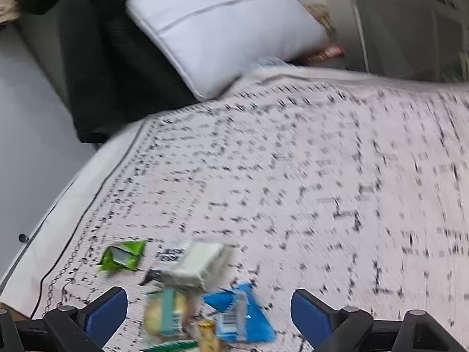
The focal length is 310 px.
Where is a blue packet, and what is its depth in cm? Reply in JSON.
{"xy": [241, 319], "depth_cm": 21.7}
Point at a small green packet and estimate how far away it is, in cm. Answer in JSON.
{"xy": [120, 255], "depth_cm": 33.9}
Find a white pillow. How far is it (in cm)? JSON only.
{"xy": [211, 24], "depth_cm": 49.1}
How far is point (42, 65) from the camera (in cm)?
124.4
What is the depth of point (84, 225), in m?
0.444
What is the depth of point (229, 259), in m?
0.292
